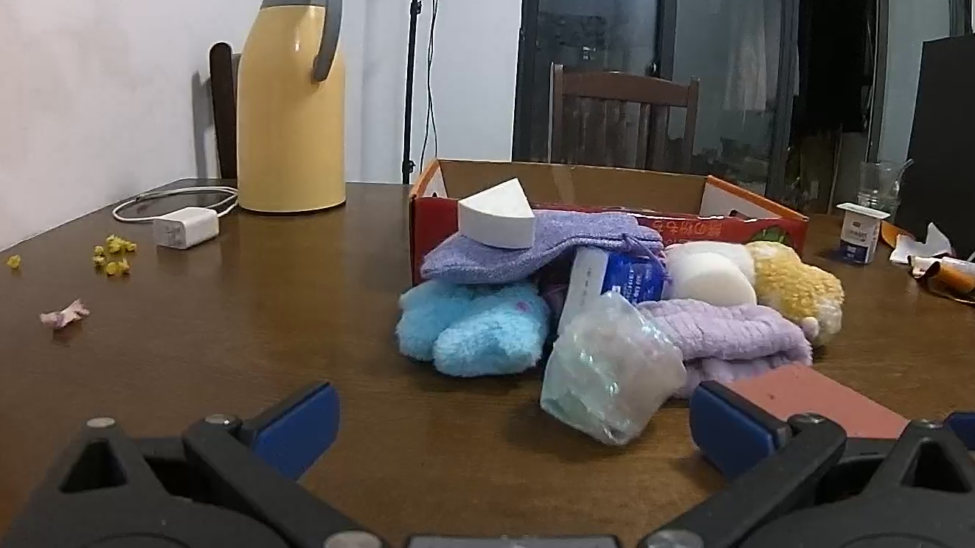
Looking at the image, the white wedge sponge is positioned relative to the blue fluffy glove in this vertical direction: up.
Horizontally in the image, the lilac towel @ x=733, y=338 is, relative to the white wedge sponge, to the right.
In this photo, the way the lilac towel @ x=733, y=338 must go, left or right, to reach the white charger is left.
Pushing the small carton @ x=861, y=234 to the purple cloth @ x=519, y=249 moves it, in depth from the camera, closer
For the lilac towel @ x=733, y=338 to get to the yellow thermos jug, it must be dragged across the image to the left.
